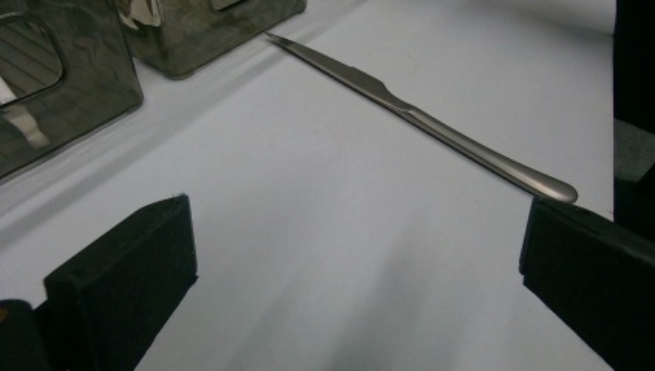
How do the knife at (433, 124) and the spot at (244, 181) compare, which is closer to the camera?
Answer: spot at (244, 181)
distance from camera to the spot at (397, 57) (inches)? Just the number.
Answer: 11
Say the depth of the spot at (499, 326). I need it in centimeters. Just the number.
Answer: 14
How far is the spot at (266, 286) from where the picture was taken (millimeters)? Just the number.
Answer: 138
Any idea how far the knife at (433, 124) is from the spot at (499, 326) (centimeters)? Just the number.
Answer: 12
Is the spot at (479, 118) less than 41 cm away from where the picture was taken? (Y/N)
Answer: Y.
